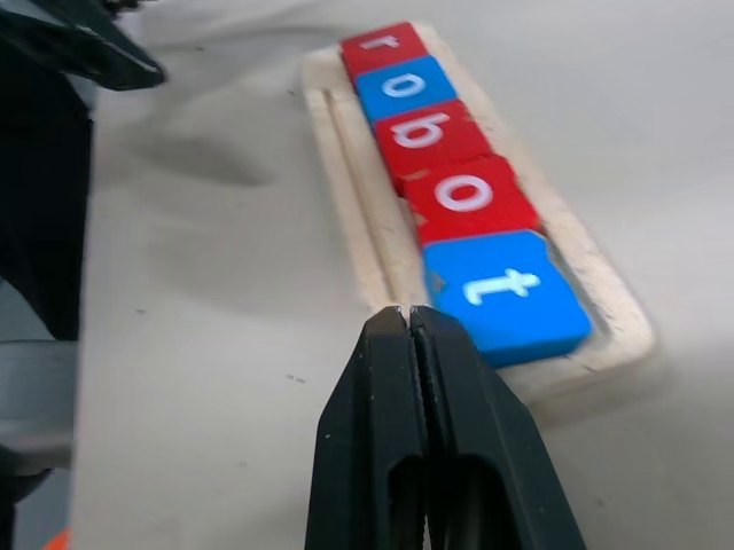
Q: How far apart are the point at x=657, y=489 and the point at x=334, y=410 in real space, point to point? Measure in cm.
A: approximately 6.3 centimeters
Q: How far apart are the point at x=414, y=150 and the point at x=88, y=383 in real space, point to point? Measure in cm.
A: approximately 11.4 centimeters
Q: How far apart are the point at x=654, y=370 and the point at x=237, y=108 in real space, point to point? Measure in cm.
A: approximately 17.5 centimeters
Q: At what distance from the camera does the point at x=88, y=383 appear? Measure in cm.
A: approximately 12.2 centimeters
